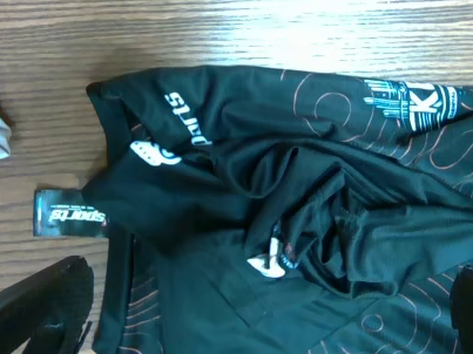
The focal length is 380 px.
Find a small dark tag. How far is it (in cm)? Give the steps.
Location: (66, 218)
Edges: (34, 212), (103, 214)
Span in pixels = sqrt((103 - 34)^2 + (214 - 212)^2) = 69 px
Real span ≈ 4.1 cm
Depth = focal length * real span / span in pixels = 380 * 4.1 / 69 = 22.6 cm
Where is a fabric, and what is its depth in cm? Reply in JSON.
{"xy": [407, 179], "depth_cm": 24.8}
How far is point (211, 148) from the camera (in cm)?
22.2
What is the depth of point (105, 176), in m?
0.224
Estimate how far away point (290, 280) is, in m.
0.261
